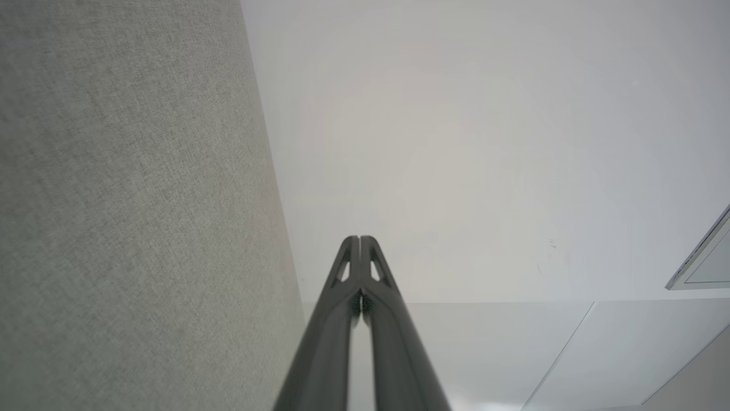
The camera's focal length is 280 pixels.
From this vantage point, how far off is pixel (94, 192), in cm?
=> 13.7 cm
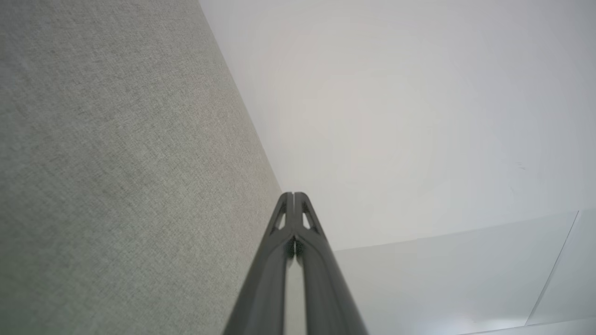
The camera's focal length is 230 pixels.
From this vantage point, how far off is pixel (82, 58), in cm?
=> 14.4 cm
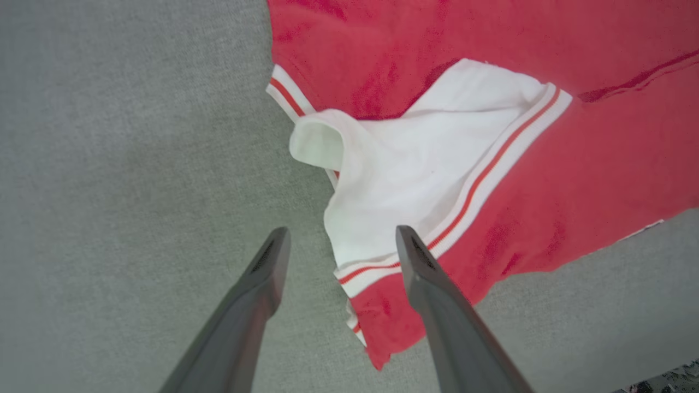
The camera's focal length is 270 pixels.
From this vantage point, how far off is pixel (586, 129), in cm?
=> 17.7 cm
